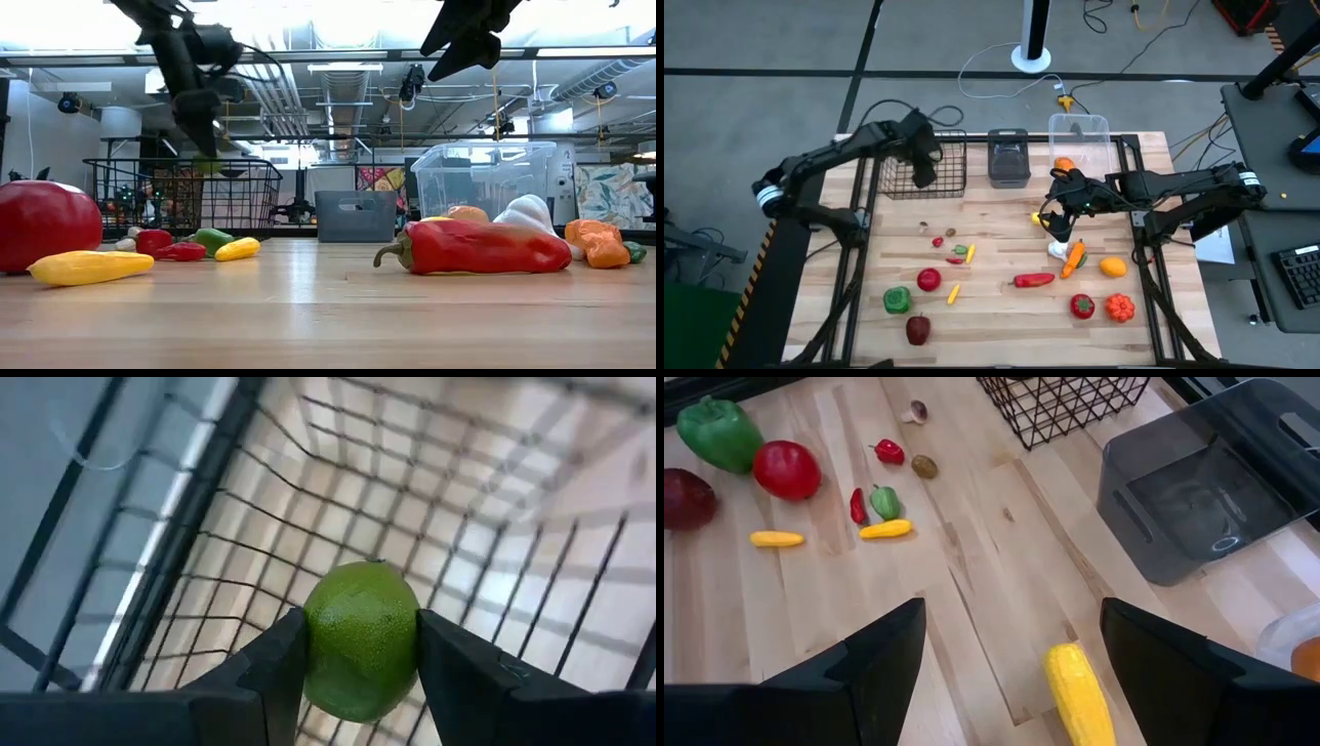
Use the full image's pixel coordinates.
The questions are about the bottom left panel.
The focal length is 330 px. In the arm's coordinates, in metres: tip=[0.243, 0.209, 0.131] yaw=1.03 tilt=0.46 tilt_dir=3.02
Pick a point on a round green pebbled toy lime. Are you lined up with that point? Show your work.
Round green pebbled toy lime: pixel (358, 638)
Going straight down, the gripper lands at: (361, 622)
Error right in the picture ≈ 0.001 m
Error up in the picture ≈ -0.003 m
Picture right, in the arm's axes = (cos(yaw), sin(yaw)) = (cos(1.03), sin(1.03)) = (0.515, 0.857)
Picture up, in the arm's axes = (-sin(yaw), cos(yaw)) = (-0.857, 0.515)
Move = error right · picture right + error up · picture up = 0.001 · (0.515, 0.857) + (-0.003) · (-0.857, 0.515) = (0.003, -0.001) m
Goal = tip + move = (0.243, 0.209) + (0.003, -0.001) = (0.246, 0.208) m
Distance to move = √(0.003² + (-0.001)²) = 0.003 m
Lined up (within 0.02 m)? 0.003 < 0.02, so yes
